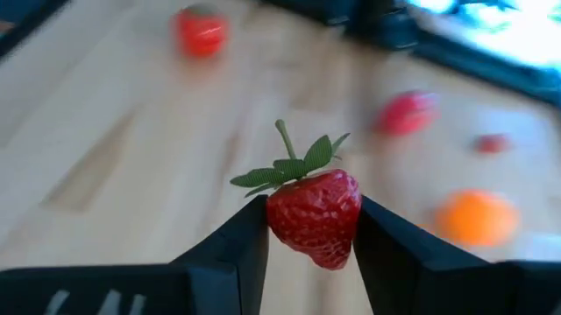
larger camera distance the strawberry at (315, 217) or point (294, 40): point (294, 40)
